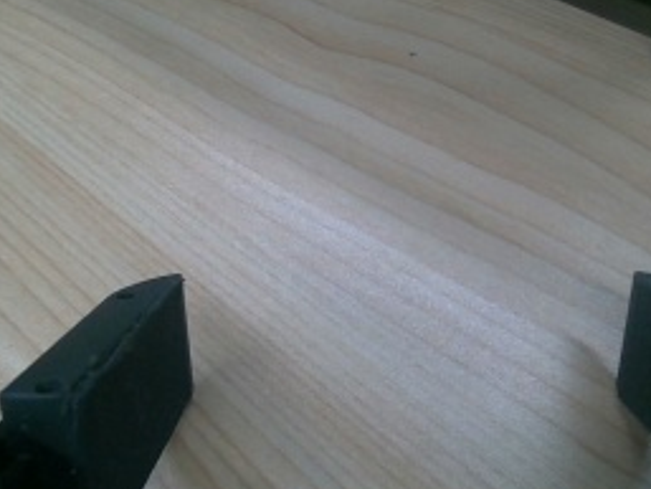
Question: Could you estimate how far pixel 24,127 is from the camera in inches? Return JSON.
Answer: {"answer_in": 6.5}

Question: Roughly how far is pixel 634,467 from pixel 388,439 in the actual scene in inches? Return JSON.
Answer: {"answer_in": 2.0}

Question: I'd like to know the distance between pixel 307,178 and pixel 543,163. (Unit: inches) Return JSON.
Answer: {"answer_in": 2.6}

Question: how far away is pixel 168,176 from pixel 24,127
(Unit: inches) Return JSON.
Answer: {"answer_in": 1.9}

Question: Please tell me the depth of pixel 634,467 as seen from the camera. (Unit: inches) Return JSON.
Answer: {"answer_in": 4.3}

